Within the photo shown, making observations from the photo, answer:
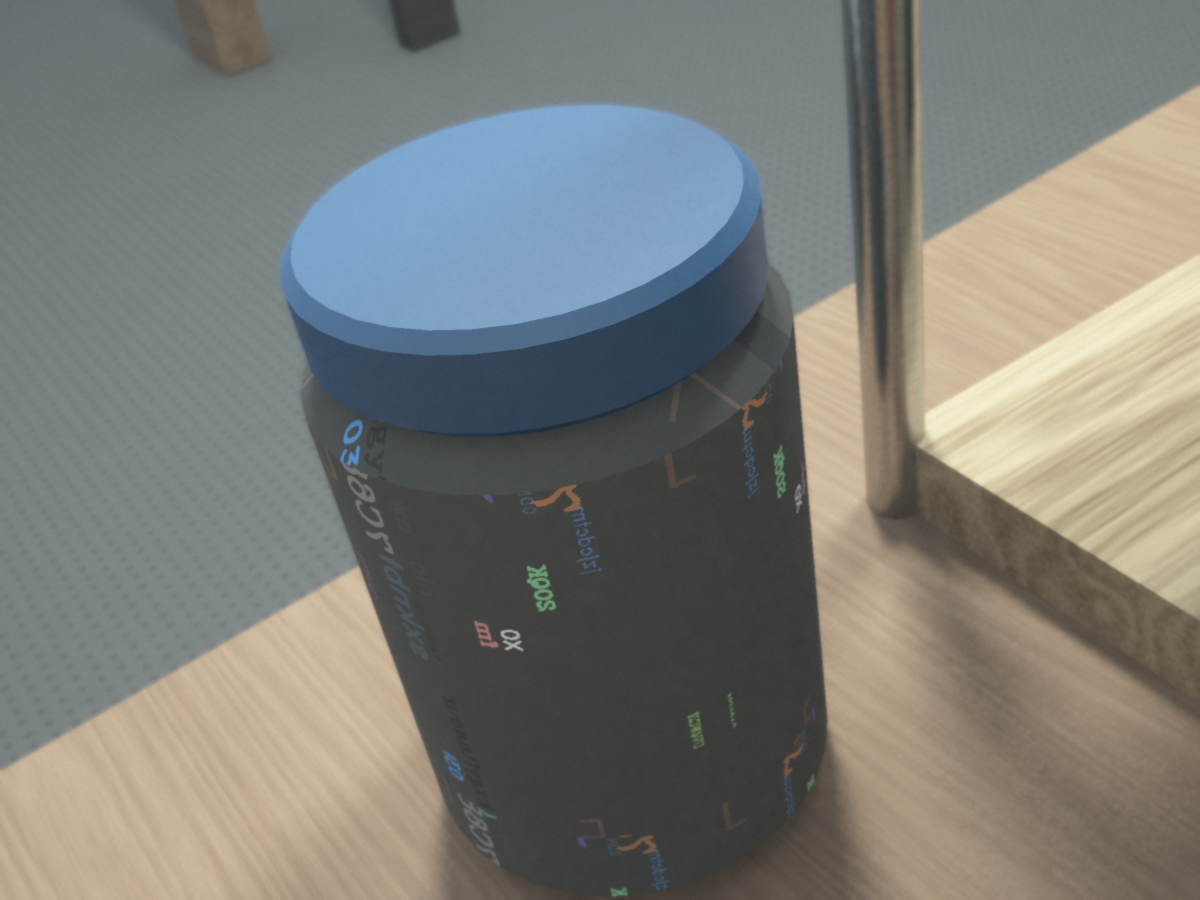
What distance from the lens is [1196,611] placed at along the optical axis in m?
0.216

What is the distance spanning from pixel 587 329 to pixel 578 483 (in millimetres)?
19

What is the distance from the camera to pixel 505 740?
0.611 ft

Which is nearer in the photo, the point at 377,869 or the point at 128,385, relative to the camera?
the point at 377,869

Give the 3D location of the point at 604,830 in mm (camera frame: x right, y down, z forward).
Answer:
(1, 55, 195)

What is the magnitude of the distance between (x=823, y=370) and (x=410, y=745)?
0.437 ft

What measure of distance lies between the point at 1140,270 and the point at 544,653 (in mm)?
218

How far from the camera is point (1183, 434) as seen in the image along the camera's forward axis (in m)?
0.250

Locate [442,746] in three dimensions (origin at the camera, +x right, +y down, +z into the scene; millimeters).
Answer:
(-23, 44, 199)

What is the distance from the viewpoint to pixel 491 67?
2.204m

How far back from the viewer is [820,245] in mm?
1586

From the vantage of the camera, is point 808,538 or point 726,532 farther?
point 808,538

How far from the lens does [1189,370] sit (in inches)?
10.41

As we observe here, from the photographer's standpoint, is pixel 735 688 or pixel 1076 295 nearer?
pixel 735 688

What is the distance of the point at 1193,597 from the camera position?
218mm

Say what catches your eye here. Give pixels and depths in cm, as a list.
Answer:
- jar [575, 483]: 15.6 cm

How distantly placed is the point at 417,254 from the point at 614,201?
0.083 ft

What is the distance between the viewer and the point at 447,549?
16.5 centimetres
